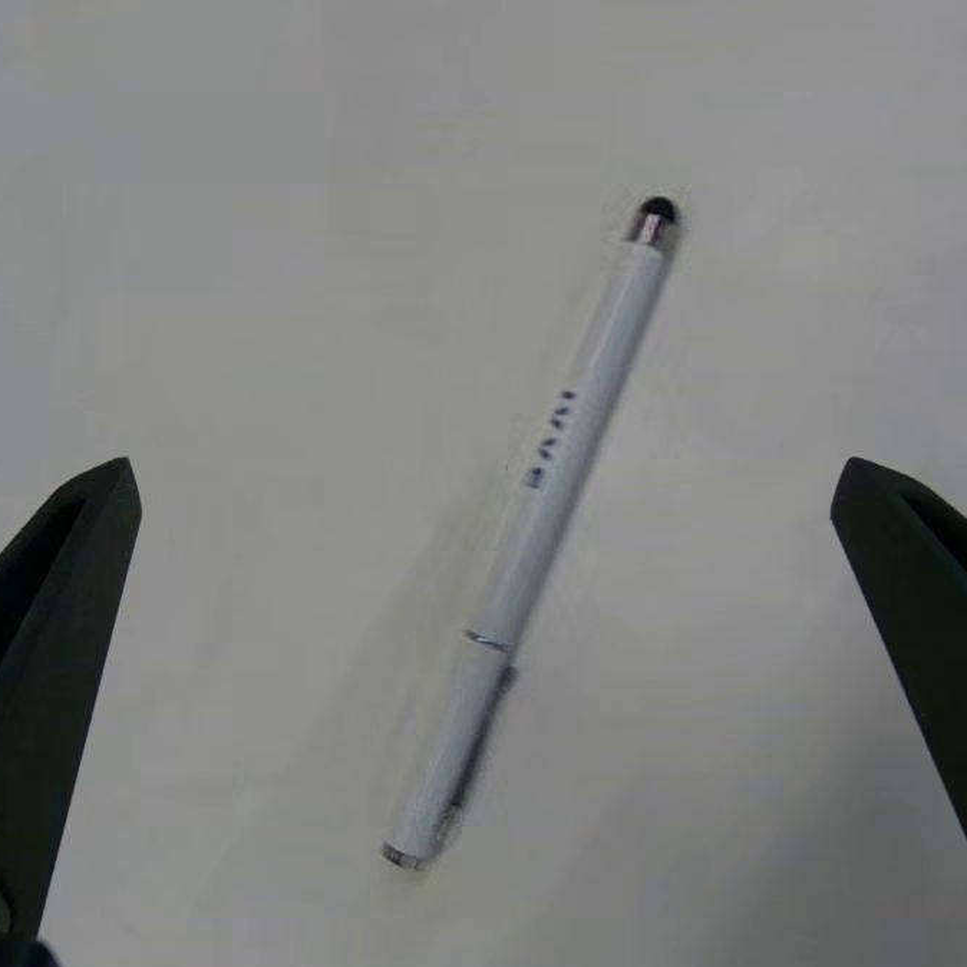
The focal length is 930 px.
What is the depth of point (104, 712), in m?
0.222
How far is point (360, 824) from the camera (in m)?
0.195
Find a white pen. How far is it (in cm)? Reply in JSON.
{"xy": [560, 464], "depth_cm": 18.6}
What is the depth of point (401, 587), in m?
0.198
